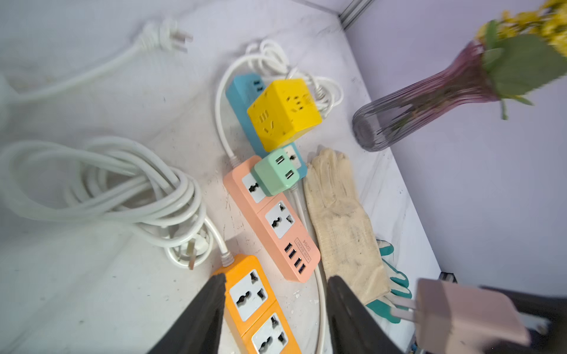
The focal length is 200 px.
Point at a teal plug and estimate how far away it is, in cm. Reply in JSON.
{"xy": [274, 172], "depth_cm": 21.1}
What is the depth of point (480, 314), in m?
0.11
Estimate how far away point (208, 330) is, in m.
0.07
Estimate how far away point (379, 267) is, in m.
0.35
